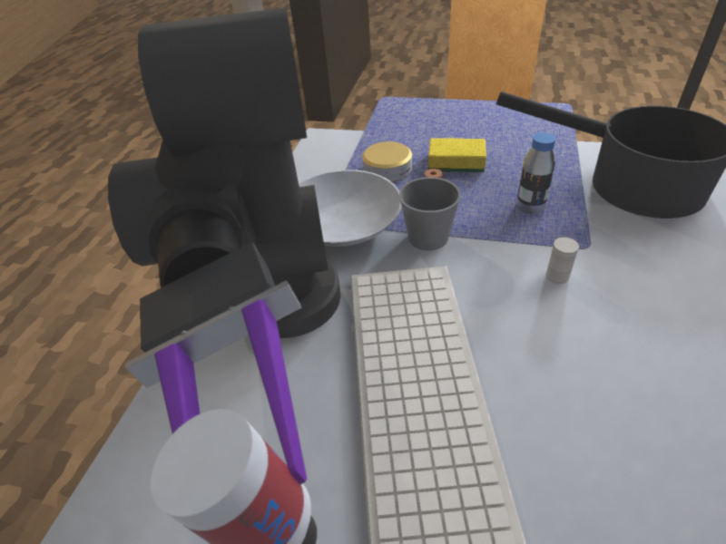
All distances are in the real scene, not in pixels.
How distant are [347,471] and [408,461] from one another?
62 millimetres

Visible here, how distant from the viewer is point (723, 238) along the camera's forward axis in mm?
673

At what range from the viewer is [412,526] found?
41.6 cm

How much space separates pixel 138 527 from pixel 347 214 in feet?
1.603

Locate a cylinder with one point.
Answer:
(562, 260)

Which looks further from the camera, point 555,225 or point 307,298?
point 555,225

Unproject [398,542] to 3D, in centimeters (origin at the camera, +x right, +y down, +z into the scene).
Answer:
(3.0, 22.6, 40.7)

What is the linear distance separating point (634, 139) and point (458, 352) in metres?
0.528

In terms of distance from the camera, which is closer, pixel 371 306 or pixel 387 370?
pixel 387 370

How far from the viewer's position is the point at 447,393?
0.507 meters

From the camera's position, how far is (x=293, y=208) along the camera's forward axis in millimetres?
499

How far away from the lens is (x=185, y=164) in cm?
40.5

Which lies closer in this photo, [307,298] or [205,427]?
[205,427]

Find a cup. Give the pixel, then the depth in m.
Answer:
(429, 223), 0.650 m

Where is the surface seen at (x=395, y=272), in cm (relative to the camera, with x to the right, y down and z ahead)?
(4.3, 0.1, 64.9)

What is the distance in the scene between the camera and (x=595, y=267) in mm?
649

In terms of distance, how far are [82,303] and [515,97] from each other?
1555 millimetres

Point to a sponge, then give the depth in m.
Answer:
(457, 155), 0.818 m

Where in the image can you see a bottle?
[536, 174]

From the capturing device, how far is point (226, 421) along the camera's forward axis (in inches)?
8.31

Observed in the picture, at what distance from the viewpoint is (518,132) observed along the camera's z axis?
92.1 centimetres
